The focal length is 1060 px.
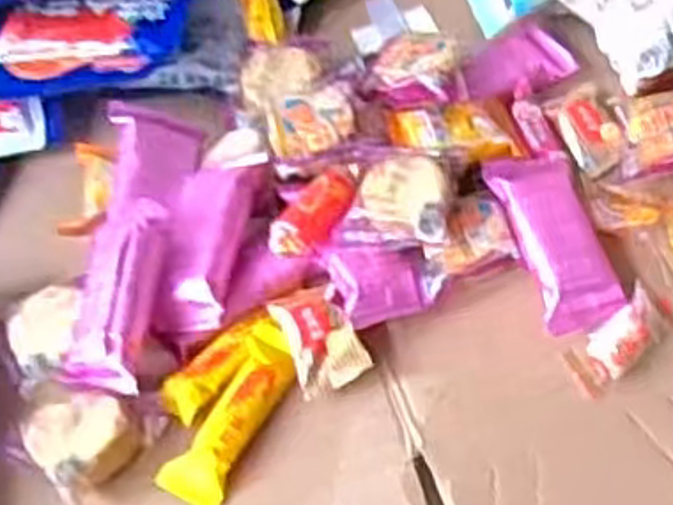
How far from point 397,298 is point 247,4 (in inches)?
8.68

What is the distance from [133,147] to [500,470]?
0.797 ft

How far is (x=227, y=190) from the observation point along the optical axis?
0.526 m

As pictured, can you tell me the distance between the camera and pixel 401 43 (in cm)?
57.2

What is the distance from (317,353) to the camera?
48.8 centimetres

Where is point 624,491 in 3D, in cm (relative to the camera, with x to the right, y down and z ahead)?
(12.5, 10.5, 44.7)

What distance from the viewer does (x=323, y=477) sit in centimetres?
46.6

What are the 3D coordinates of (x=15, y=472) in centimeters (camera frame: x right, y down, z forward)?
(-13.2, 9.6, 50.1)

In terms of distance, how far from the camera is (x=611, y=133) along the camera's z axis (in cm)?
52.8

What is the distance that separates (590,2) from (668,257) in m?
0.149

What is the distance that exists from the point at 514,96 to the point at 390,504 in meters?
0.224

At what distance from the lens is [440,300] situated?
0.495m

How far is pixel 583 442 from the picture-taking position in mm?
453

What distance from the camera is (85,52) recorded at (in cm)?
61.2

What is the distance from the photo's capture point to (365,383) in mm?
483

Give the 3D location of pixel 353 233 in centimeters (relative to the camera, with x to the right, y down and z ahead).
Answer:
(1.0, -0.8, 50.2)
